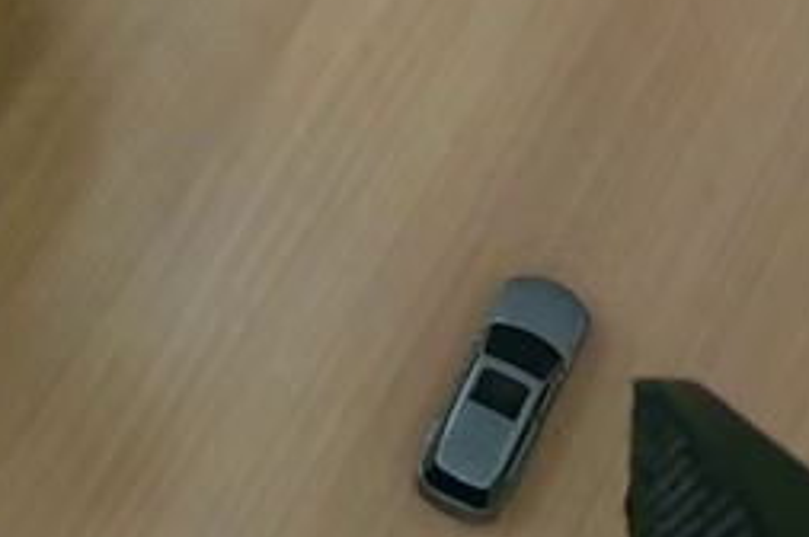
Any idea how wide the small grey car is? 2.4 centimeters.
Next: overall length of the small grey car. 6.6 centimeters.
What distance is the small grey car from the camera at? 31.9 centimeters.
